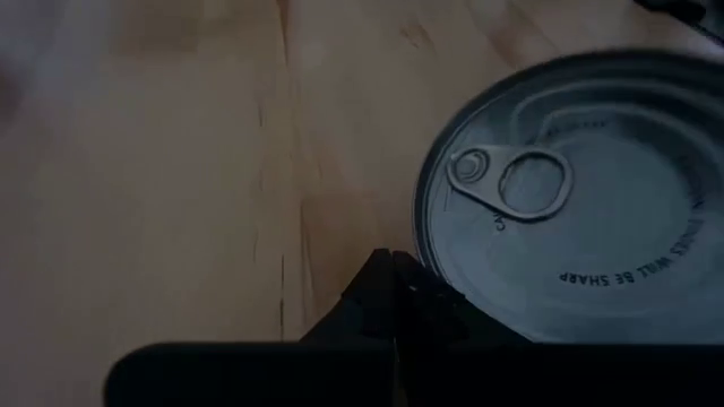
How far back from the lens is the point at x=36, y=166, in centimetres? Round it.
14 cm
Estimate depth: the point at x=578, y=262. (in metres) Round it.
0.12 m
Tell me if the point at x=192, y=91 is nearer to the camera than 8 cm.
No
